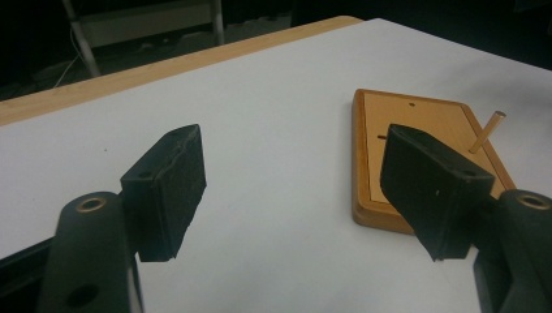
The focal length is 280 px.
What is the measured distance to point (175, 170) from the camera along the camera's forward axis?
0.265 ft

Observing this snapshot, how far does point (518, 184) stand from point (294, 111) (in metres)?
0.219

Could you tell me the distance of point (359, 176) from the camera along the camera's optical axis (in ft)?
0.716

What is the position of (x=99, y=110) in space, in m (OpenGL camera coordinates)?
(-0.189, 0.050, -0.300)

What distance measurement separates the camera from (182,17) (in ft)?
5.242

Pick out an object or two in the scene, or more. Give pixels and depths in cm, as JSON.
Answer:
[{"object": "board", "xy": [418, 120], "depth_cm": 28.0}, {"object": "peg", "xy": [488, 131], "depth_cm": 22.9}]

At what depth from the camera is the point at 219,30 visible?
5.517ft

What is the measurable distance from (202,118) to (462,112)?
0.897 ft

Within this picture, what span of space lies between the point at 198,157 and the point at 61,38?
6.494 ft

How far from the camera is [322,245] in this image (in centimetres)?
19.5

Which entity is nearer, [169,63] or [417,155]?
[417,155]

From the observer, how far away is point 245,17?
83.84 inches

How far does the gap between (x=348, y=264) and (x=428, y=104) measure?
0.683 feet

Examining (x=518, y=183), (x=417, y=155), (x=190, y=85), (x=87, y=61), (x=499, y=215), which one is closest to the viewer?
(x=499, y=215)

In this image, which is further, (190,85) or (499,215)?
(190,85)

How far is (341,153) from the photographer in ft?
0.878

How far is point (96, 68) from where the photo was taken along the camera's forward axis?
1414 mm

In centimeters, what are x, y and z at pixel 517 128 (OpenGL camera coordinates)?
(27.1, 3.2, -31.4)
